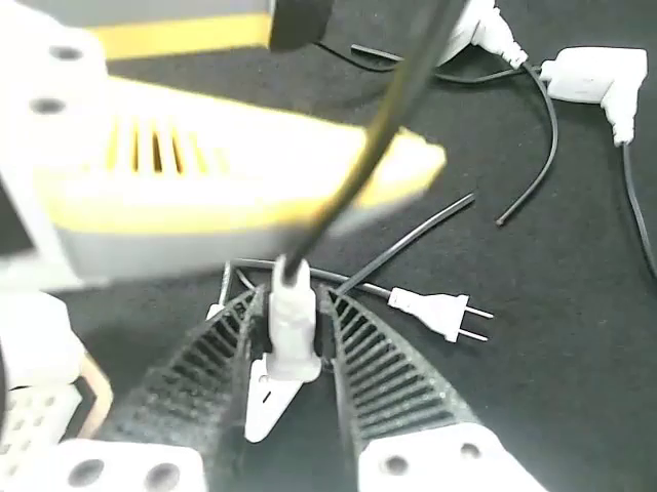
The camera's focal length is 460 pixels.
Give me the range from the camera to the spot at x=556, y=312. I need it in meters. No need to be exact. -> 0.25 meters
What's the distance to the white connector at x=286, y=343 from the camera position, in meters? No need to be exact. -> 0.12 meters
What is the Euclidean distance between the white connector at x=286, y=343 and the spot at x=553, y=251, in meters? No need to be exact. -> 0.20 meters
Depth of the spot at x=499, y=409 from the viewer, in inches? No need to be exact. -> 9 inches
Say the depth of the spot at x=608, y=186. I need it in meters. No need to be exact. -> 0.28 meters
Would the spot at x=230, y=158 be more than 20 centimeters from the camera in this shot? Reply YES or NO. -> NO
